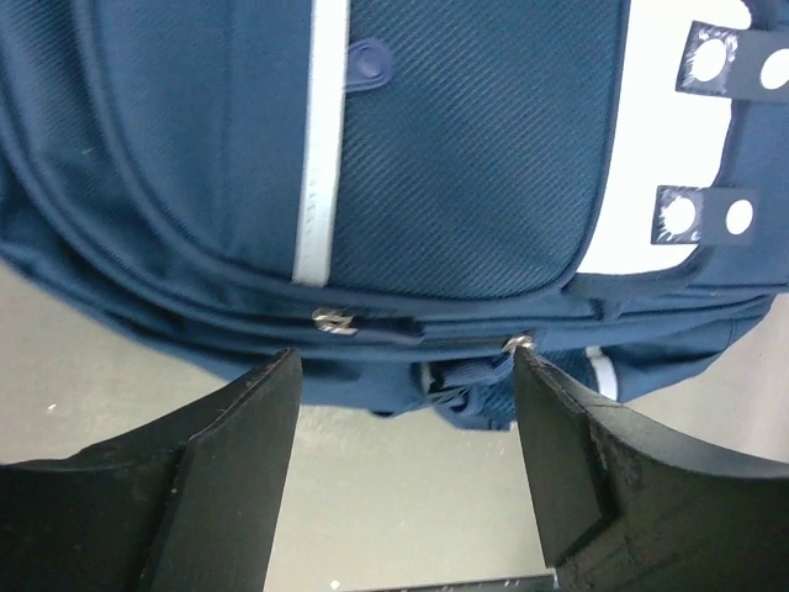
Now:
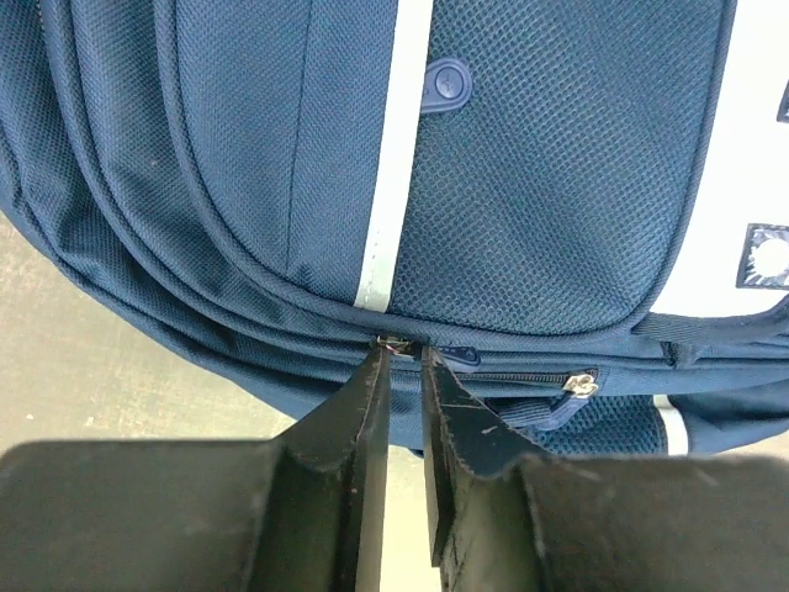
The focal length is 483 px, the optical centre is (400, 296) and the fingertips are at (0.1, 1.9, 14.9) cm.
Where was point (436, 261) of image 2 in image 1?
[371, 233]
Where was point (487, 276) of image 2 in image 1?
[422, 245]
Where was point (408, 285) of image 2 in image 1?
[345, 258]
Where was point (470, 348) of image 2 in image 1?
[411, 317]
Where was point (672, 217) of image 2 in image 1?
[590, 183]
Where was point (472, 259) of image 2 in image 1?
[407, 229]
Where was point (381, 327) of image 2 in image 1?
[324, 298]
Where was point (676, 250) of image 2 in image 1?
[596, 213]
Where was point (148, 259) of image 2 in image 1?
[89, 247]
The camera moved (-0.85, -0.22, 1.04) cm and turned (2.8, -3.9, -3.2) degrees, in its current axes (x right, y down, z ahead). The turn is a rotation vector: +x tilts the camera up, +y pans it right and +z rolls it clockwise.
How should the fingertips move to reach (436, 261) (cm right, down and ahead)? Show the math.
In image 1: (371, 233)
Lens distortion: small
Without the rotation = (371, 233) rotated by (-2.8, 3.9, 3.2) degrees = (407, 256)
Disparity in x = 407 - 436 = -29 px
Pixels from centre = 407 - 400 = 7 px
Depth = (focal length × move right - pixels from centre × move ahead) / disparity = (483 × (-0.85) - 7 × 1.04) / (-29) = (-410.55 - 7.28) / (-29) = -417.83 / (-29) = 14.4 cm
Right of the camera = (x - centre x) × depth / focal length = (436 - 400) × 14.4 / 483 = 1.1 cm
Down from the camera = (y - centre y) × depth / focal length = (261 - 296) × 14.4 / 483 = -1.0 cm
From the fingertips = (right, down, depth) - fingertips = (1.1, -1.0, 14.4) - (0.1, 1.9, 14.9) = (1.0, -2.9, -0.5) cm
Would closing now pinch that exact spot? no
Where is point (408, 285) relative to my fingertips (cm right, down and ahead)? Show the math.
In image 1: (345, 258)
Lens distortion: small
Without the rotation = (345, 258) rotated by (-2.8, 3.9, 3.2) degrees = (380, 280)
Disparity in x = 380 - 408 = -28 px
Pixels from centre = 380 - 400 = -20 px
Depth = (focal length × move right - pixels from centre × move ahead) / disparity = (483 × (-0.85) - (-20) × 1.04) / (-28) = (-410.55 - (-20.8)) / (-28) = -389.75 / (-28) = 13.9 cm
Right of the camera = (x - centre x) × depth / focal length = (408 - 400) × 13.9 / 483 = 0.2 cm
Down from the camera = (y - centre y) × depth / focal length = (285 - 296) × 13.9 / 483 = -0.3 cm
From the fingertips = (right, down, depth) - fingertips = (0.2, -0.3, 13.9) - (0.1, 1.9, 14.9) = (0.1, -2.2, -1.0) cm
Would closing now pinch that exact spot? no
